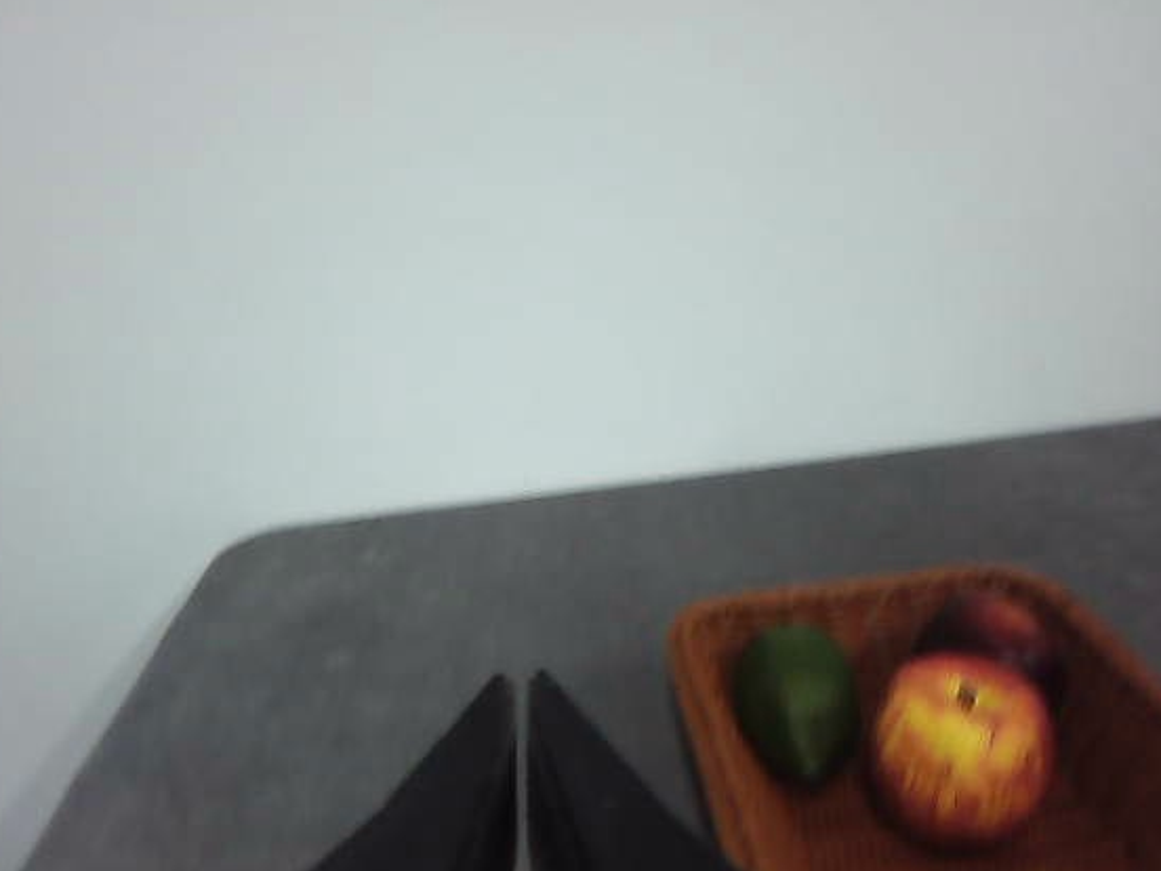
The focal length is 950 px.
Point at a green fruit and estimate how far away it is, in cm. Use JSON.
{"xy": [800, 699], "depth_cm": 42.5}
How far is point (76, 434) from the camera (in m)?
0.745
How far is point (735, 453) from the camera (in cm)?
77.9
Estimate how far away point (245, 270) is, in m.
0.698
